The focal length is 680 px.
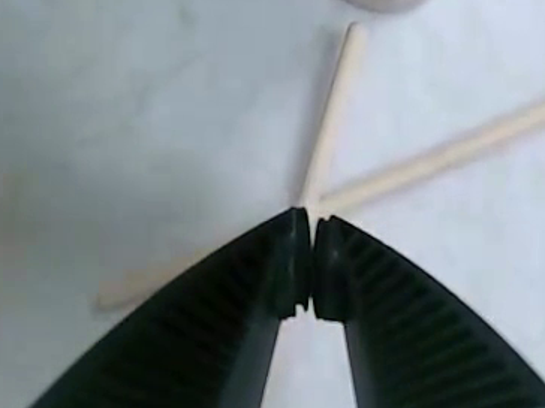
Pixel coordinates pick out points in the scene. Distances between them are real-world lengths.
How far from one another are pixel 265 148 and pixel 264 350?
86mm

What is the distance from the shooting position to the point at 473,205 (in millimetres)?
180

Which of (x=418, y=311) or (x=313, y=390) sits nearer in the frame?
(x=418, y=311)

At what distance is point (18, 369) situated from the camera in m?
0.19

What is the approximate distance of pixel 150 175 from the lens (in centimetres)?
19.4

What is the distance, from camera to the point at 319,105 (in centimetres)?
19.1

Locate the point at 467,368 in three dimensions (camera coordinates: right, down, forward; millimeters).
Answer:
(27, 22, 93)

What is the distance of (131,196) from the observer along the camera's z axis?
0.636 feet

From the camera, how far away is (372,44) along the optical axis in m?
0.19

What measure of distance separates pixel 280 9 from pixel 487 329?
0.420 feet

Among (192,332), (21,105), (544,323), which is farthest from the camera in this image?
(21,105)

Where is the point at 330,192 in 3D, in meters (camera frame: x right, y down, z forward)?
(0.016, -0.003, 0.187)

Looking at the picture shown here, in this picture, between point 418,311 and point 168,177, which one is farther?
point 168,177

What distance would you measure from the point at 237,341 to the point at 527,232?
105mm

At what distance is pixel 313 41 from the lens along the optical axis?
0.20 m

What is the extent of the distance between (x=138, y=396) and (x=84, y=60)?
0.451 feet

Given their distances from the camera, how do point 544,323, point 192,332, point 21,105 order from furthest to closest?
point 21,105
point 544,323
point 192,332

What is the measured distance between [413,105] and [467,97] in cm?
1.5

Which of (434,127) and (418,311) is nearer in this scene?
(418,311)

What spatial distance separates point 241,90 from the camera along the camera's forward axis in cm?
19.5

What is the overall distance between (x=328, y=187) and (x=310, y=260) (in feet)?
0.18

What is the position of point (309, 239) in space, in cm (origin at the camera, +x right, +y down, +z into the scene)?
(0.7, 0.7, 13.5)

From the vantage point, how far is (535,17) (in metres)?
0.19
